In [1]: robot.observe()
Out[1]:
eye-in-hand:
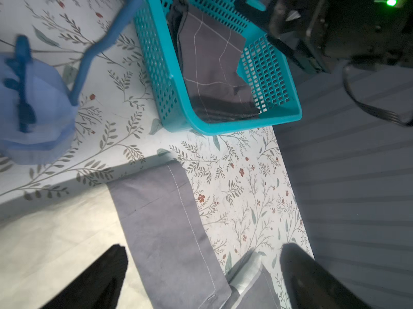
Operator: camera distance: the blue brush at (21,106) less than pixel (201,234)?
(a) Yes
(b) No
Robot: (a)
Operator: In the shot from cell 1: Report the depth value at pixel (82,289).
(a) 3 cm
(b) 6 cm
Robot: (b)
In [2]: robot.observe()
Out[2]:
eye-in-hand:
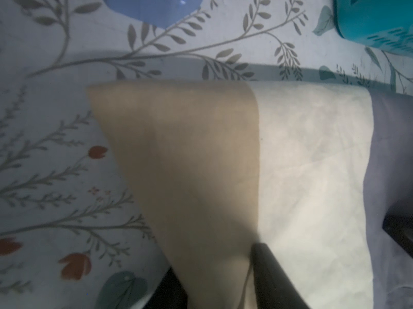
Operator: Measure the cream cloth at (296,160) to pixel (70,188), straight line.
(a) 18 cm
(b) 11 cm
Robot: (b)
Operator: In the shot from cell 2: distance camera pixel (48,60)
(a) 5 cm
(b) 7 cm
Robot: (b)
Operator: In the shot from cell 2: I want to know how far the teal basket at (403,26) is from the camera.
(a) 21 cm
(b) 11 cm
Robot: (b)
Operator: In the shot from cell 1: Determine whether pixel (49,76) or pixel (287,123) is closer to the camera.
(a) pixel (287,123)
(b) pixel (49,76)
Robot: (b)
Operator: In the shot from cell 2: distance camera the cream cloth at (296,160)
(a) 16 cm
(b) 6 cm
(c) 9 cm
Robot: (c)
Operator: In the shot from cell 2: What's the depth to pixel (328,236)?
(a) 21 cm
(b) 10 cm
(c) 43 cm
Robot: (b)
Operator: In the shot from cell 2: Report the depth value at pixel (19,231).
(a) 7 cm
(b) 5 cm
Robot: (a)
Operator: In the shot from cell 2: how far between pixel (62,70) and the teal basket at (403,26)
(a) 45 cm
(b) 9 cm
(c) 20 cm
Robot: (c)
